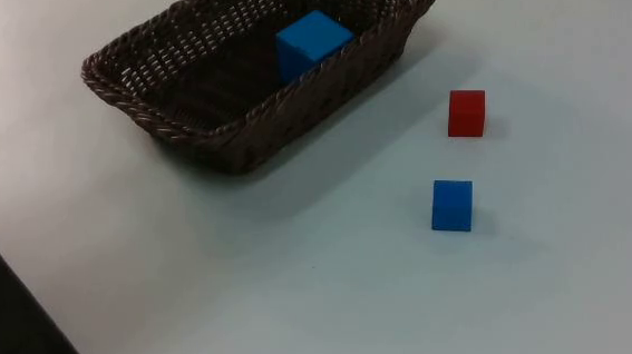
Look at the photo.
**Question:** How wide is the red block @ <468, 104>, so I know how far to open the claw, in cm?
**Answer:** 2.9 cm.

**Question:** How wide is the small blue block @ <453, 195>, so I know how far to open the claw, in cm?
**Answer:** 2.8 cm.

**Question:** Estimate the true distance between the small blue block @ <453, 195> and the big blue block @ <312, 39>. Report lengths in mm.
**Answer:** 194 mm.

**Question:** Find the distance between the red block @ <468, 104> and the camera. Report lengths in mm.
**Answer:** 567 mm.

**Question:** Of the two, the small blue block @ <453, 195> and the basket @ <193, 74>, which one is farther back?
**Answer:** The basket.

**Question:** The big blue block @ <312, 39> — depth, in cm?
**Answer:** 58.4 cm.

